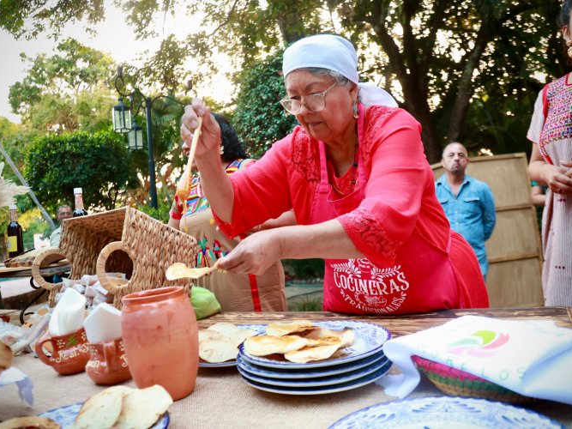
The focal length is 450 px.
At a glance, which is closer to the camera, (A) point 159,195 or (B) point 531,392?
(B) point 531,392

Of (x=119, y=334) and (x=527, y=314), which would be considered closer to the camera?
(x=119, y=334)

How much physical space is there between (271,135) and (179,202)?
13.4 feet

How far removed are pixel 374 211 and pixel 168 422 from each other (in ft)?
2.25

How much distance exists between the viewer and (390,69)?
701cm

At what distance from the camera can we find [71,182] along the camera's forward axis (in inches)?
491

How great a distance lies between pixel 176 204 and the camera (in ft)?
9.32

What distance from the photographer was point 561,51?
5846mm

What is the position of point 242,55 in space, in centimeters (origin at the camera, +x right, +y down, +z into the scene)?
(-67, -244, 688)

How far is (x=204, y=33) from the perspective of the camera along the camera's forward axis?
594 cm

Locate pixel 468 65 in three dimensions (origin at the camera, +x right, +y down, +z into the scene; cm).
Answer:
(238, -194, 585)

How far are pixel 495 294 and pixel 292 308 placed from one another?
2.50 metres

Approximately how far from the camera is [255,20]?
5971 mm

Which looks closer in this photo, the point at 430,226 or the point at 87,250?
the point at 430,226

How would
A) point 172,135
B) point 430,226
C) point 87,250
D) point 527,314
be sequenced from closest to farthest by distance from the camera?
point 527,314 → point 430,226 → point 87,250 → point 172,135

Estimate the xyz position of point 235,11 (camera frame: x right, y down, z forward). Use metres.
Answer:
(-0.65, -2.59, 5.72)

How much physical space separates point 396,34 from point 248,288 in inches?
229

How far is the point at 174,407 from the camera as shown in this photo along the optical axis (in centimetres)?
91

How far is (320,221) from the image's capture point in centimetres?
168

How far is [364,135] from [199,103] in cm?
57

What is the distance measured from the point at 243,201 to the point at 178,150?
15682 millimetres

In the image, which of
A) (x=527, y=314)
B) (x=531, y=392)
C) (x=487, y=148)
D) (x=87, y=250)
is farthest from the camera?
(x=487, y=148)

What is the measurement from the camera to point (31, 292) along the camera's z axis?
501cm
